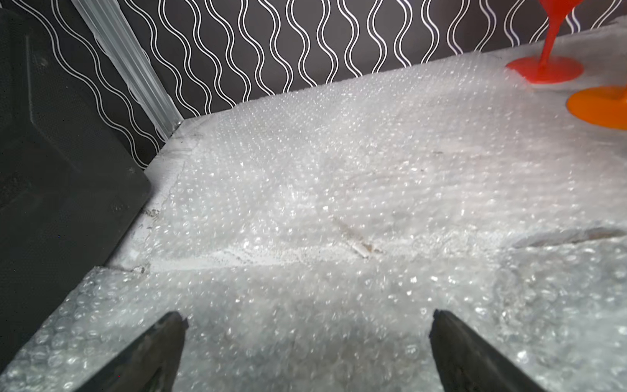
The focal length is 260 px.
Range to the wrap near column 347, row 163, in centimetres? Approx. 27.1 centimetres.
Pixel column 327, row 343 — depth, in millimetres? Approx. 160 millimetres.
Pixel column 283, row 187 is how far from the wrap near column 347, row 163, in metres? Approx. 0.071 metres.
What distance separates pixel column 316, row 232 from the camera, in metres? Approx. 0.219 metres.
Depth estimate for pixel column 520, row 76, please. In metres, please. Approx. 0.316 metres.
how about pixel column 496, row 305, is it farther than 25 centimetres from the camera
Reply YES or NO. NO.
